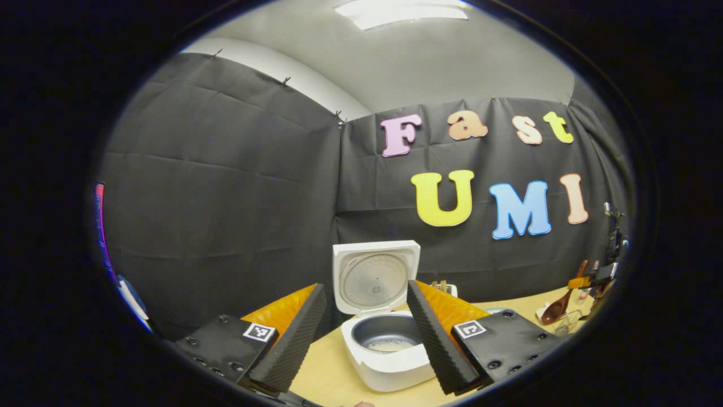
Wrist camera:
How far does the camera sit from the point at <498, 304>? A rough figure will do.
0.58 metres
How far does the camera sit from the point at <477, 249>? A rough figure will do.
0.76 metres
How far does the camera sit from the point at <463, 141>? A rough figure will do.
0.89 metres
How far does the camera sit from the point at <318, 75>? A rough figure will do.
1.97 metres
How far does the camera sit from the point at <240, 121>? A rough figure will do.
0.66 metres
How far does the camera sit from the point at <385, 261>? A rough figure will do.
0.48 metres
